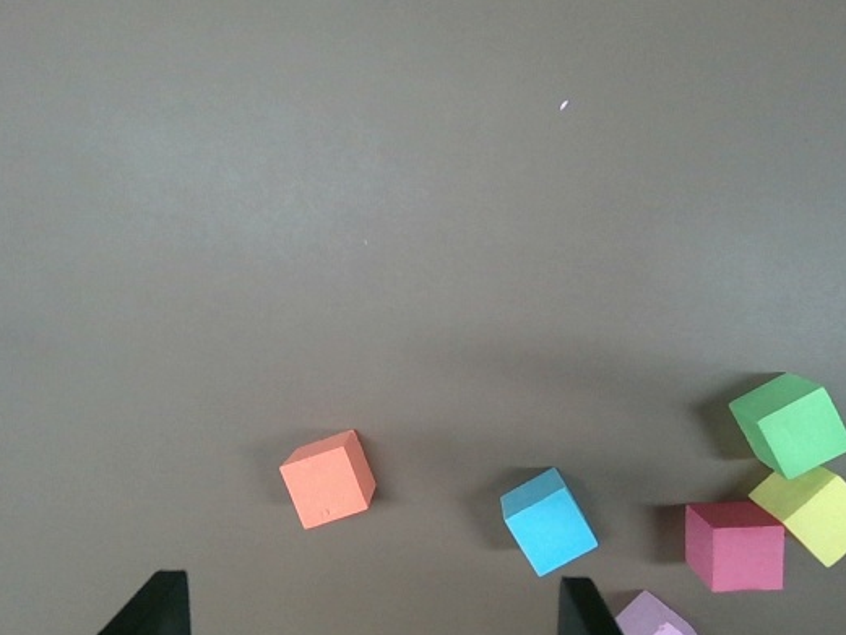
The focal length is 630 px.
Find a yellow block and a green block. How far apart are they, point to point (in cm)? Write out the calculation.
Yellow block: at (819, 509), depth ~ 52.3 cm
Green block: at (789, 421), depth ~ 51.5 cm
Gap in the image plane ~ 8.0 cm
Depth gap = 52.3 - 51.5 = 0.8 cm
Straight-line distance = sqrt(gap in the image plane**2 + depth gap**2) = sqrt(8.0**2 + 0.8**2) = 8.0 cm
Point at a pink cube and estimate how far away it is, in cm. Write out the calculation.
Position in the image: (736, 541)
Edge pixels: (733, 503), (736, 590)
Apparent size = sqrt((736 - 733)**2 + (590 - 503)**2) = 87 px
True size ~ 7.7 cm
Depth = focal length * true size / apparent size = 630 * 7.7 / 87 = 55.8 cm
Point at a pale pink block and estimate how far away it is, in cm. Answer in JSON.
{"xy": [653, 627], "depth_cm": 56.1}
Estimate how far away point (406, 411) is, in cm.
58.7
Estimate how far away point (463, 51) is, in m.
0.534
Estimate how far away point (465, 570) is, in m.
0.611
